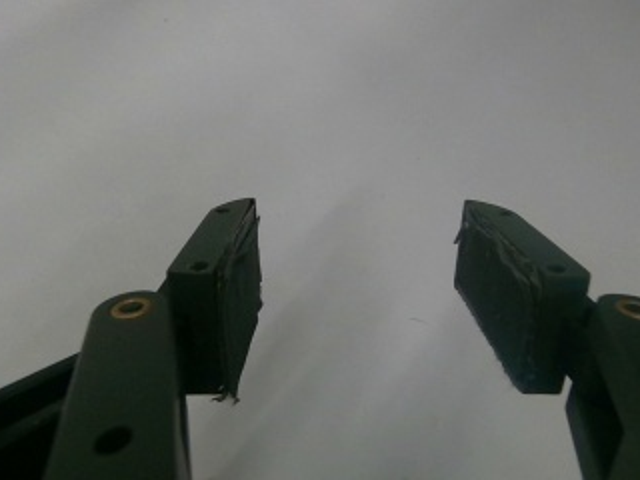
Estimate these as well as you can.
Quick one: how much further out is the point at <425, 107> than the point at <437, 399>? A rough figure will do. Reply in plain English.
My estimate is 45 mm.
What's farther from the viewpoint: the point at <401, 359> or the point at <355, 43>? Reply in plain English.
The point at <355, 43> lies farther out.
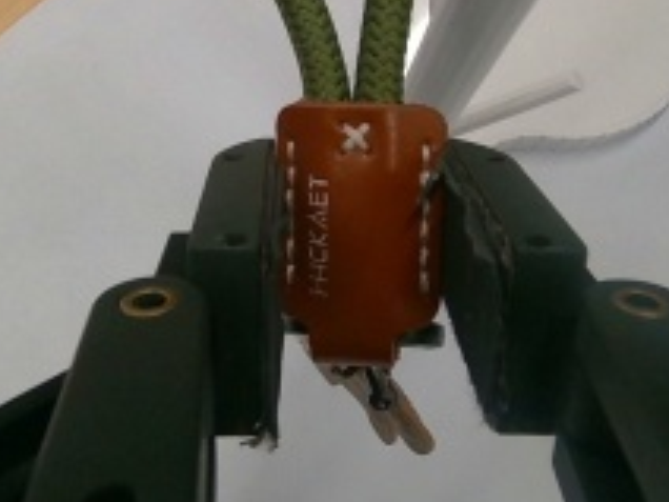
What's farther from the viewpoint: the point at <553, 269> or the point at <197, 184>? Reply in plain English.
The point at <197, 184> lies farther out.
